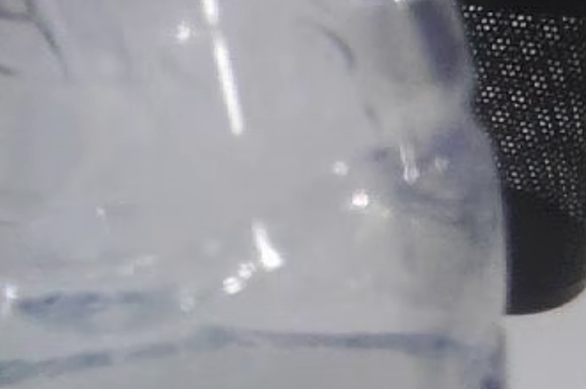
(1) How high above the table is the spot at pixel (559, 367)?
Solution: approx. 0 millimeters
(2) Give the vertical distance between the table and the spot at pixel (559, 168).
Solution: approx. 49 millimeters
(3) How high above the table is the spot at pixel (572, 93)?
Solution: approx. 72 millimeters
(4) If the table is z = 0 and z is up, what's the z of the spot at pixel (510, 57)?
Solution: approx. 80 millimeters
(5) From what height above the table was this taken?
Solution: approx. 158 millimeters
